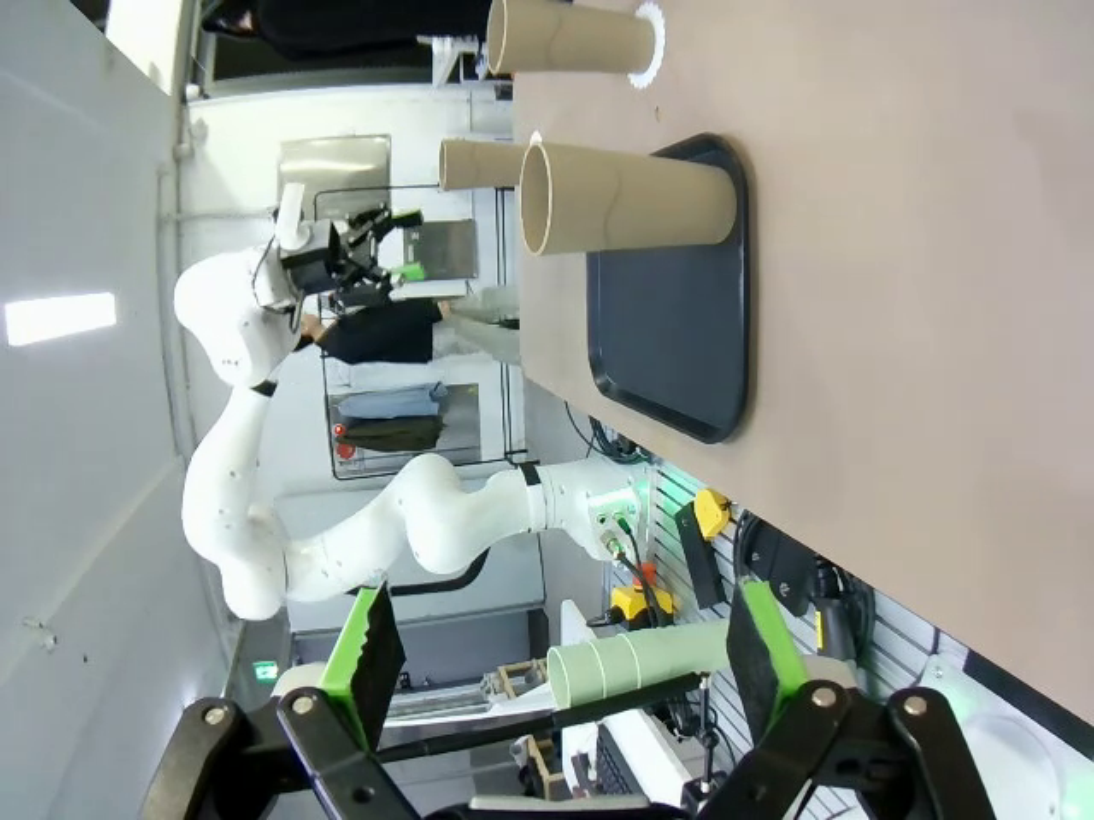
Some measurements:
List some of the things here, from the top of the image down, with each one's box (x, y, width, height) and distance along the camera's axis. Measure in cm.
beige cup: [487, 0, 168, 73]; 48.8 cm
black tray: [586, 133, 164, 309]; 59.6 cm
beige cup: [439, 140, 86, 51]; 89.7 cm
beige cup: [520, 144, 217, 111]; 40.5 cm
yellow plastic part: [694, 489, 36, 51]; 79.4 cm
yellow plastic part: [610, 588, 63, 34]; 95.0 cm

